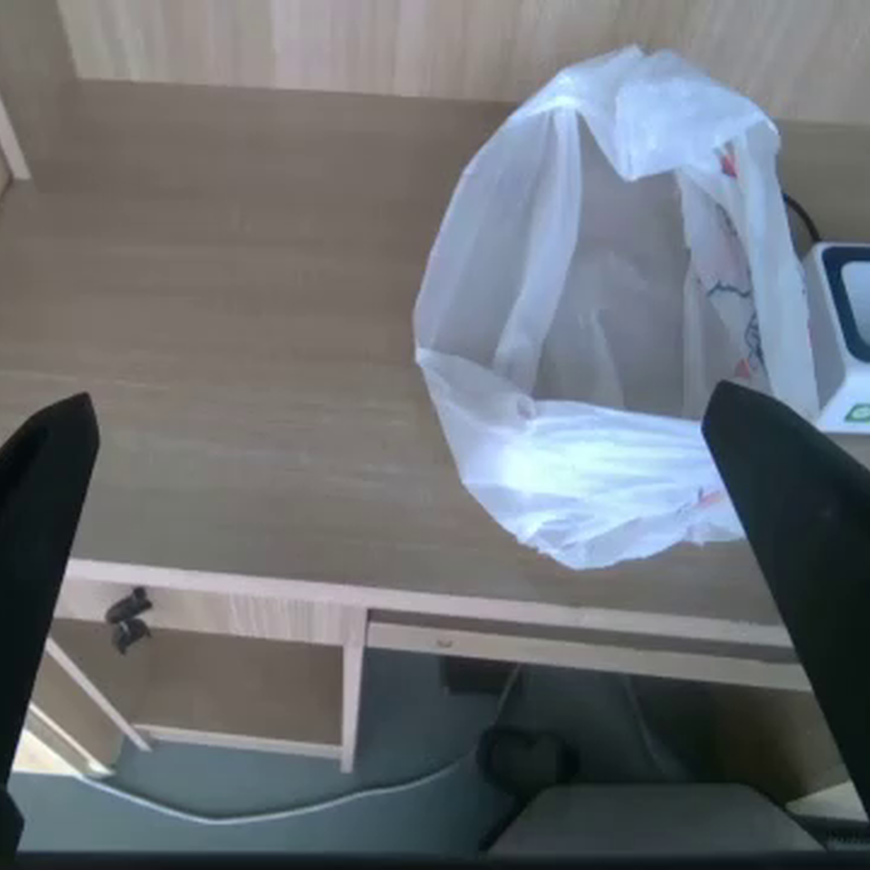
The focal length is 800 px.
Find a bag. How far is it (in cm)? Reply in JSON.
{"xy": [612, 315], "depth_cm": 55.0}
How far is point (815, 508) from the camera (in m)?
0.101
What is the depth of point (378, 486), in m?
0.487
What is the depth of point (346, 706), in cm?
78.1
